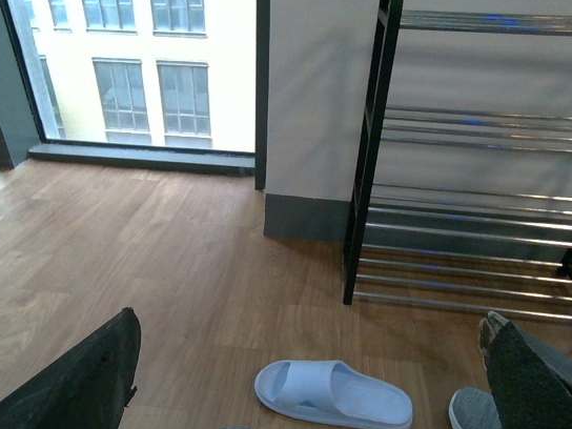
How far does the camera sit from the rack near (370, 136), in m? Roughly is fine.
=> 0.62 meters
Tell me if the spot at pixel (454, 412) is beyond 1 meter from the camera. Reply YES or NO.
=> NO
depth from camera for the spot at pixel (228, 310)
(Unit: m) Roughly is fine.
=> 0.76 meters
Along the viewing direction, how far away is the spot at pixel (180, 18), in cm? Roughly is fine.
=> 143 centimeters
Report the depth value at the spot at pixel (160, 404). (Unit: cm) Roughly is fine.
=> 60 centimeters
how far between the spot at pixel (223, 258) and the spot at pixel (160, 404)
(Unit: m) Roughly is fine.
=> 0.36 meters
